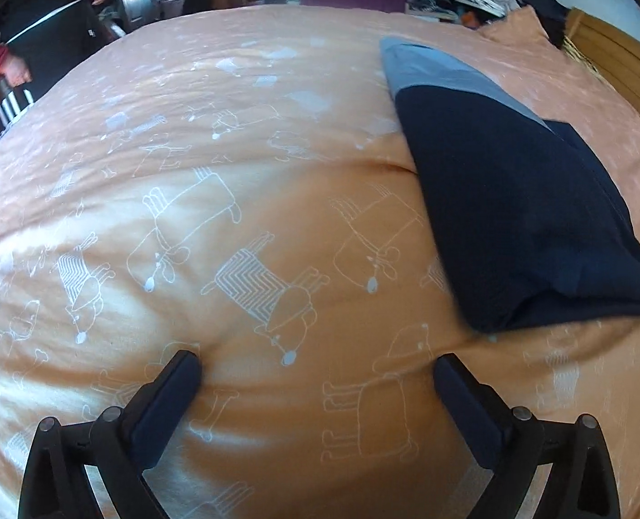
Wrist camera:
### Who's closer to the camera, the surface at (517, 98) or the surface at (330, 117)? Return JSON.
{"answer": "surface at (330, 117)"}

### Find the orange bedspread and give the pixel. Return JSON.
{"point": [185, 192]}

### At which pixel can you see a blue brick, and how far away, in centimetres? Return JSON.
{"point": null, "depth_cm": null}

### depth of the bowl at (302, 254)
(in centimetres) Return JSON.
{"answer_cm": null}

